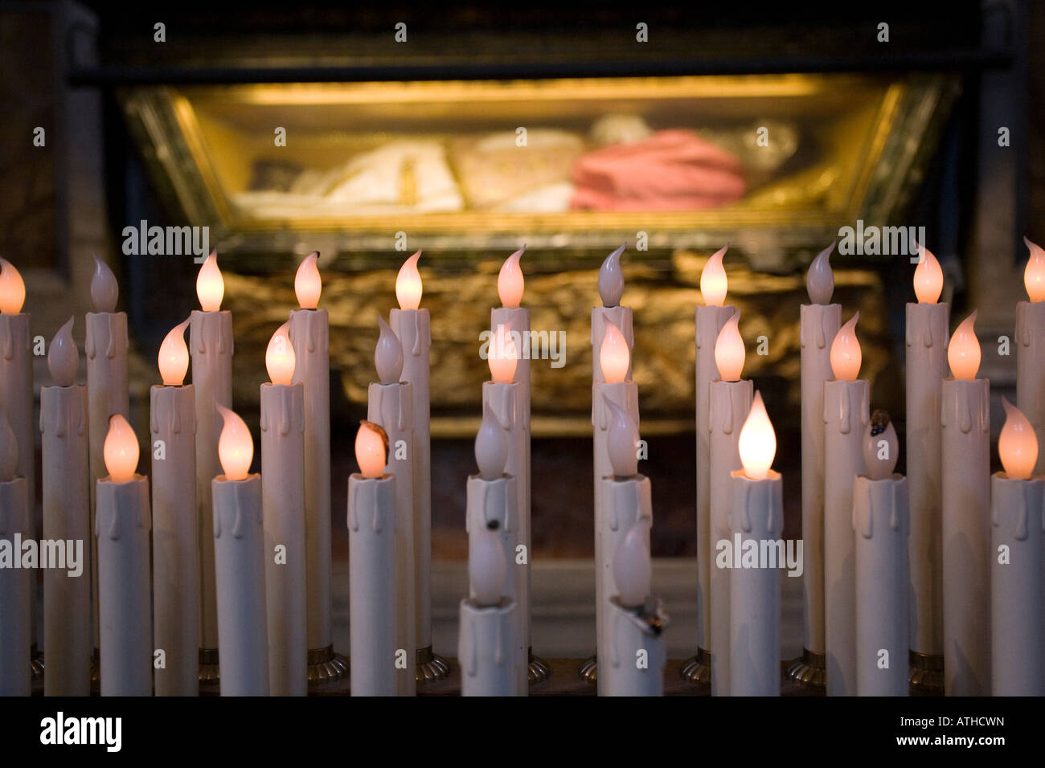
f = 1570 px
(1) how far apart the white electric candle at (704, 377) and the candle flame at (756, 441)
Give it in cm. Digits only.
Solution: 14.1
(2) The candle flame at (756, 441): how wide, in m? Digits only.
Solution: 0.018
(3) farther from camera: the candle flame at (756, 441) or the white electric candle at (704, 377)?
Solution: white electric candle
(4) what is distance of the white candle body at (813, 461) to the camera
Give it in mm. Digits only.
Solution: 898
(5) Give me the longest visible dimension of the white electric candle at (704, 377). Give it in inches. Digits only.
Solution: 9.3
